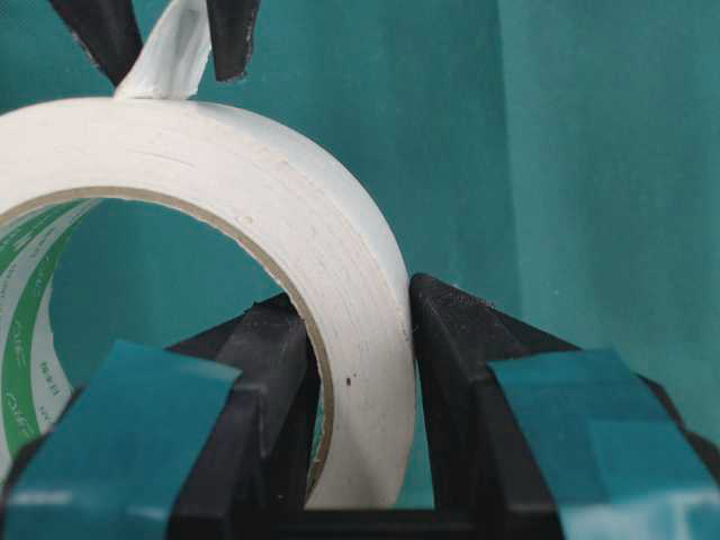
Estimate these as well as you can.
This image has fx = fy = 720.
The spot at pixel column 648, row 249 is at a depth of 27.5 cm.
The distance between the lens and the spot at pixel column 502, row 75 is 27.2 cm.
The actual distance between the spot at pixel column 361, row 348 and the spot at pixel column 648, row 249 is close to 19.0 cm.
